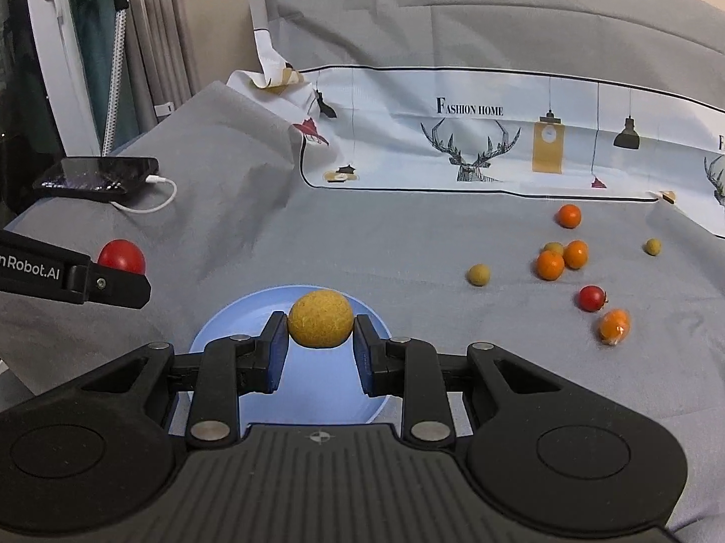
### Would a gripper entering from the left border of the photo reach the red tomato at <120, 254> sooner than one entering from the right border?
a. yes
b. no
a

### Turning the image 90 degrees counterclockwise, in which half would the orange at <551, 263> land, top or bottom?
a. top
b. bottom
a

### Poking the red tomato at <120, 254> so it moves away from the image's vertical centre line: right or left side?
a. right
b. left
a

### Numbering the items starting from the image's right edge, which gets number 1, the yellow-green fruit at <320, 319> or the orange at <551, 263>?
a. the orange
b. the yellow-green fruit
a

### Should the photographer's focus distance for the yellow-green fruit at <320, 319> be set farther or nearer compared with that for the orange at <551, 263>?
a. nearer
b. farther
a

